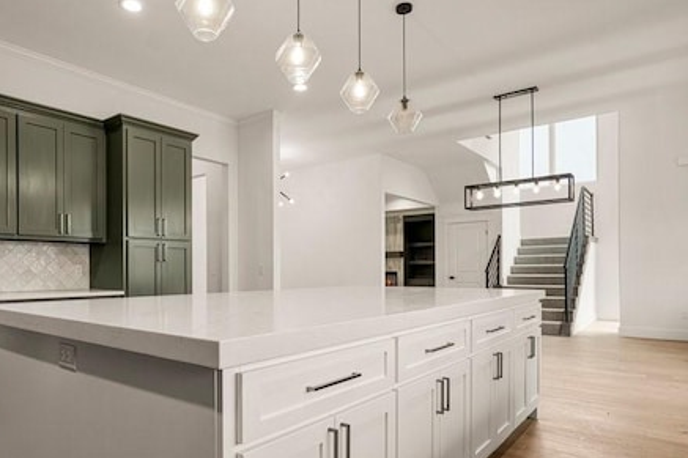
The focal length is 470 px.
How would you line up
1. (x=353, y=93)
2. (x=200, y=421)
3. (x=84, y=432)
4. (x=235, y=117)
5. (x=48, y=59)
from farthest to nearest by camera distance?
(x=235, y=117) → (x=48, y=59) → (x=353, y=93) → (x=84, y=432) → (x=200, y=421)

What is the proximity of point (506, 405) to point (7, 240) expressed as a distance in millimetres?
3733

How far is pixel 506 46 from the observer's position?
4.29m

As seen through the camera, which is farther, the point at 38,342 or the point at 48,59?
the point at 48,59

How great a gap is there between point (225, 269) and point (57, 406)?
425 cm

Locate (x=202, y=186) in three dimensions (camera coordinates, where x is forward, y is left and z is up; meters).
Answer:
(6.92, 2.14, 0.63)

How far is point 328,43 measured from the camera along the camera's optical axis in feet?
13.2

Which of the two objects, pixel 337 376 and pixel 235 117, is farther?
pixel 235 117

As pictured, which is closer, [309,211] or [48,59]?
[48,59]

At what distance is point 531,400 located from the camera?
3.06m

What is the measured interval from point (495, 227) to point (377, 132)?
150 inches

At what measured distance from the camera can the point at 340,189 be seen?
8038mm

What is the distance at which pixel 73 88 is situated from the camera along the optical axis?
4.06 m

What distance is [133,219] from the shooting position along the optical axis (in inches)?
156

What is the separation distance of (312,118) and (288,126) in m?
0.44

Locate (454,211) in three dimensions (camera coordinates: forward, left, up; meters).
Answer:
(9.57, -2.09, 0.30)

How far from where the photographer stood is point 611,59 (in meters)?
4.66

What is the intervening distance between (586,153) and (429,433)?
9989mm

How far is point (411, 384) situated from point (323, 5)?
110 inches

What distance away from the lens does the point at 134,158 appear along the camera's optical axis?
13.2 feet

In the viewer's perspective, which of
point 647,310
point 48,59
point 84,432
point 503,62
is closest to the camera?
point 84,432

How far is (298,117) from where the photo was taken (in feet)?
19.4

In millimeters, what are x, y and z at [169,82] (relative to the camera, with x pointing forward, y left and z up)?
(4524, 1711, 1412)
